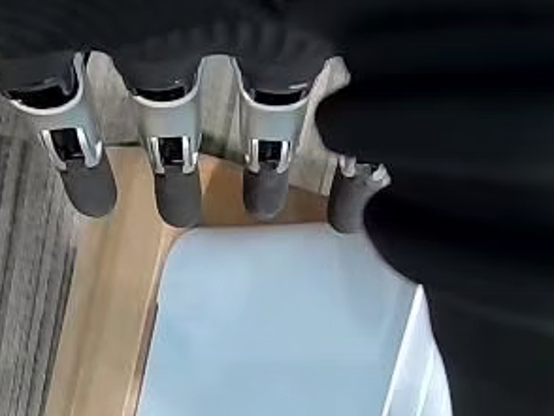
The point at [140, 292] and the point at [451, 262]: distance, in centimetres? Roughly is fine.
45 cm
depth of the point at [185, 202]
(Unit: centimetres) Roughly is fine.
19 cm
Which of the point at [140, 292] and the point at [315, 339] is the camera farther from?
The point at [140, 292]
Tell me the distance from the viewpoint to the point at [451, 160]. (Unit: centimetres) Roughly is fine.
6 cm
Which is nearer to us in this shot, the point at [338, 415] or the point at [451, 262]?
The point at [451, 262]
